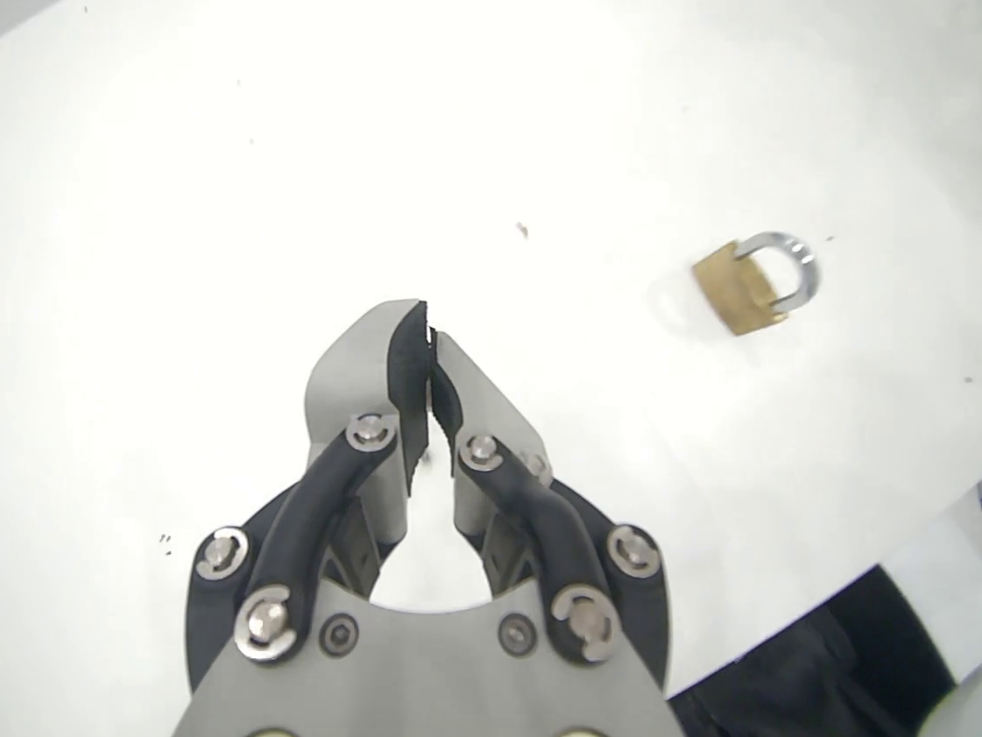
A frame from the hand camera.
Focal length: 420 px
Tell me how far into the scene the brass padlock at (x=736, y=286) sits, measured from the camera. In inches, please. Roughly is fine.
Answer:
~8 in
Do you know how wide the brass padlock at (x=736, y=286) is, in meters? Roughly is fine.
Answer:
~0.04 m
